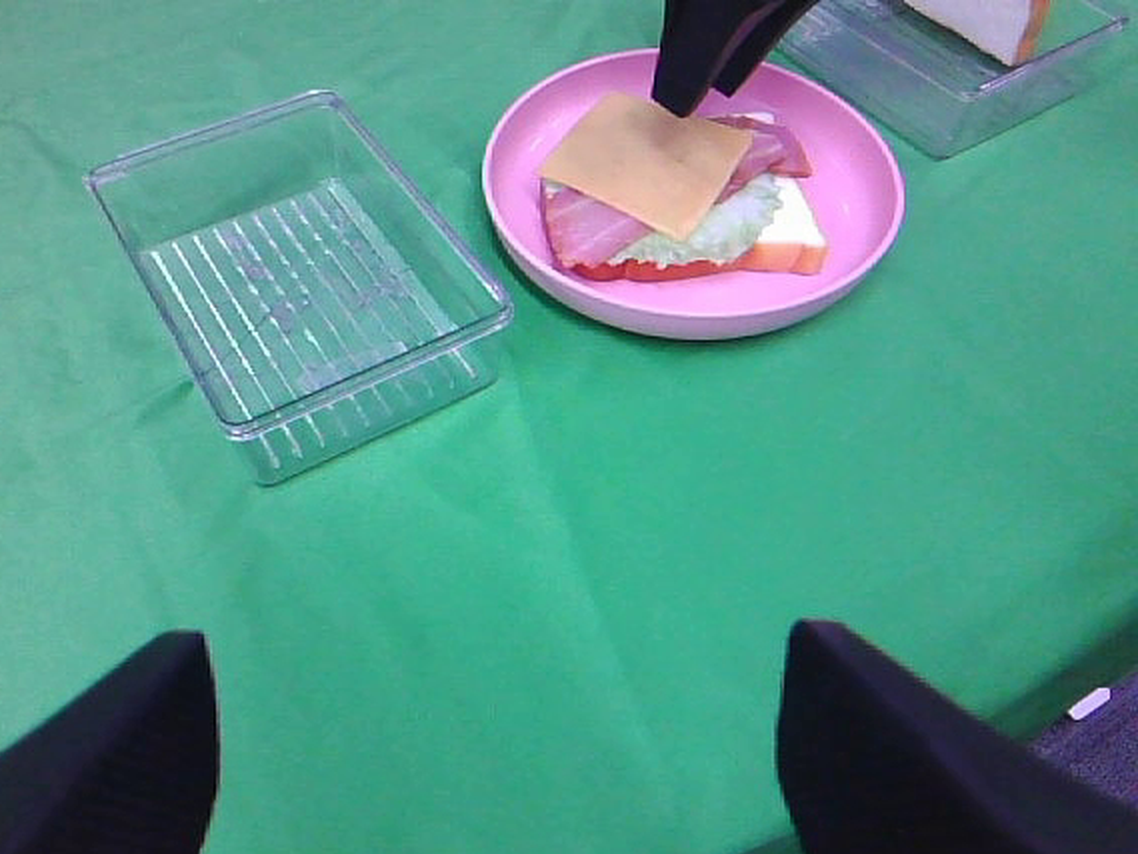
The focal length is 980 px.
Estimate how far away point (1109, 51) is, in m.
0.563
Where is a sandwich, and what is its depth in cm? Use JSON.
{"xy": [655, 195], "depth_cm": 49.0}
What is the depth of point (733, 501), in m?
0.419
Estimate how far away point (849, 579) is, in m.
0.396
